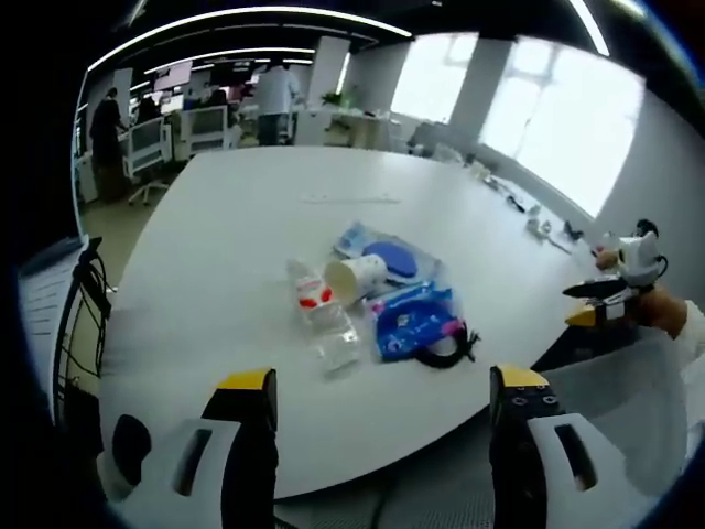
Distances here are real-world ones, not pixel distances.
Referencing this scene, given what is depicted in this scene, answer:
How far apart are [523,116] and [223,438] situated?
298.8 cm

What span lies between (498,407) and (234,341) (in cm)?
30.8

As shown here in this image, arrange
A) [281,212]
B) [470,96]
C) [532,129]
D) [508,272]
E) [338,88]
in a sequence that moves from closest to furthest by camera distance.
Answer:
[281,212] → [508,272] → [532,129] → [470,96] → [338,88]

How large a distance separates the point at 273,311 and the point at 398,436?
0.790 ft

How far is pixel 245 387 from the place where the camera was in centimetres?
8.4

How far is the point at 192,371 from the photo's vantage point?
8.28 inches

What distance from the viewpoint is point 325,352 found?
0.273 m

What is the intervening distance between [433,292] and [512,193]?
140.4 cm

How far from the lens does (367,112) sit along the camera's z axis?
292.6cm

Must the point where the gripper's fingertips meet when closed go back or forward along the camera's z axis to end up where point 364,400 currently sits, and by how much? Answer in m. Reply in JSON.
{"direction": "forward", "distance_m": 0.131}

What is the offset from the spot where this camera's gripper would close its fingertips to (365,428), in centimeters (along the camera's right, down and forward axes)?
(-0.9, 13.0, 10.4)

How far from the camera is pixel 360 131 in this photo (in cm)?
323.2

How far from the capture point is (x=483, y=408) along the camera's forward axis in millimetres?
271

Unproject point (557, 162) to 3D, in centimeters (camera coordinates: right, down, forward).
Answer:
(185.7, -111.9, 164.4)

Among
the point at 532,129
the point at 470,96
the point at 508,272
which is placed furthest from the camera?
the point at 470,96

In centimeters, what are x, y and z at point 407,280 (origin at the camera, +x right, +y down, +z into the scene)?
(5.8, 1.5, 42.9)

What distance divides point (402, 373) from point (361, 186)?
23.32 inches

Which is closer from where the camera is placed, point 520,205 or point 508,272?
point 508,272

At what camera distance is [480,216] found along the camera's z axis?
79.1 centimetres

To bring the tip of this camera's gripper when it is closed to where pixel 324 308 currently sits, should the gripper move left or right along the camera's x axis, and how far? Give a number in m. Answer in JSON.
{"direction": "left", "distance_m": 0.060}

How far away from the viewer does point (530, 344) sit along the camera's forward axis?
380 mm

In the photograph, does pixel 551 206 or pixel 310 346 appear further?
pixel 551 206

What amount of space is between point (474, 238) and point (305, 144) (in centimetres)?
282.9

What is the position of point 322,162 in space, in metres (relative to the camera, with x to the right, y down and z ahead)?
(-0.207, -0.428, 0.826)

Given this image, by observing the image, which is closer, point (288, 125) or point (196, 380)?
point (196, 380)

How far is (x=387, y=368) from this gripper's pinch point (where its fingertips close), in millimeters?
188

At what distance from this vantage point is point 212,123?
1500 mm
